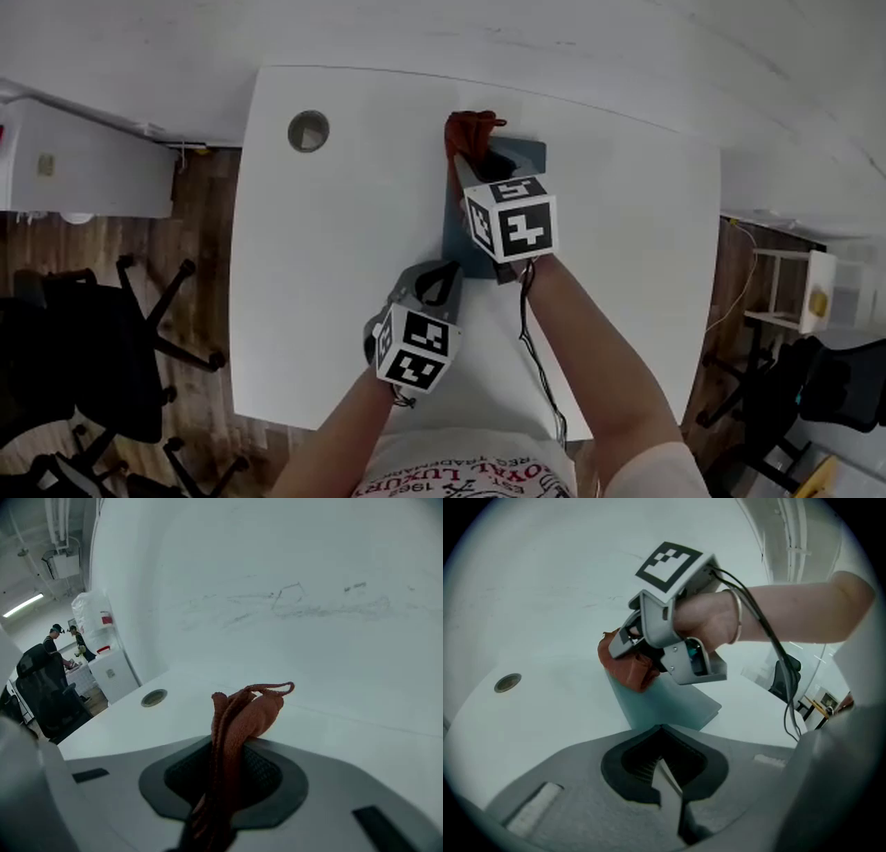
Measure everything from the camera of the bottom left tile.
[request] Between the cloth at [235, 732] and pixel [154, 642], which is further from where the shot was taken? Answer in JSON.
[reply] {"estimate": "pixel [154, 642]"}
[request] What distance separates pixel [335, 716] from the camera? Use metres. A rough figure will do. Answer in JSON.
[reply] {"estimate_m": 0.14}
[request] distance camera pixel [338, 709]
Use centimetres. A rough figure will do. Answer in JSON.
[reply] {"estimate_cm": 13}
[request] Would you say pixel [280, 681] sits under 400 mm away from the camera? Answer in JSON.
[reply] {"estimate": true}
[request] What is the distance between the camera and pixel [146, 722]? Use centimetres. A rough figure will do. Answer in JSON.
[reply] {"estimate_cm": 21}
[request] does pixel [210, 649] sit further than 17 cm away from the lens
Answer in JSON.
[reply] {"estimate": true}
